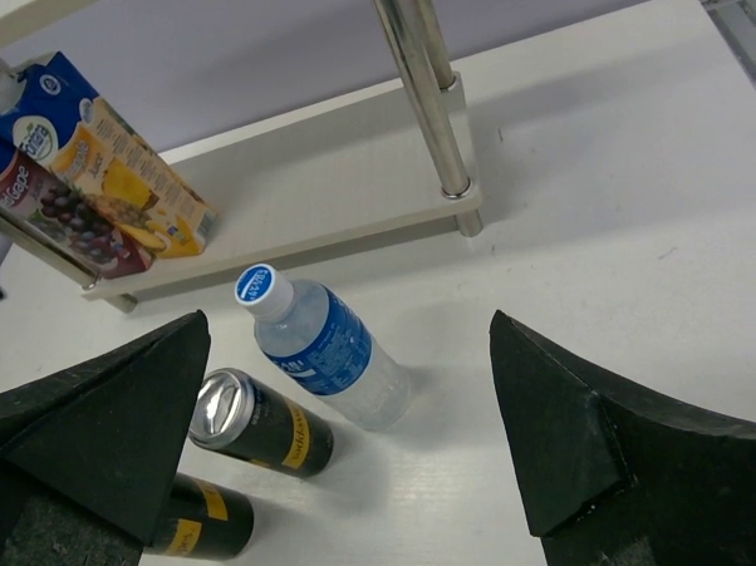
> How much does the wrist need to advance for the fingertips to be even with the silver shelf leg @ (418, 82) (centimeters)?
25.6
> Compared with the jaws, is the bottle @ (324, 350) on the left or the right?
left
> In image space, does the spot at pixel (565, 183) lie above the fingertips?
Yes.
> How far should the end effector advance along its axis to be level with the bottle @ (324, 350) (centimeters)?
8.4
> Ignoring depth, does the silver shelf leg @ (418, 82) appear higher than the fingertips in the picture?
Yes.
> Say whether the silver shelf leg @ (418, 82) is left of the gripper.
No.
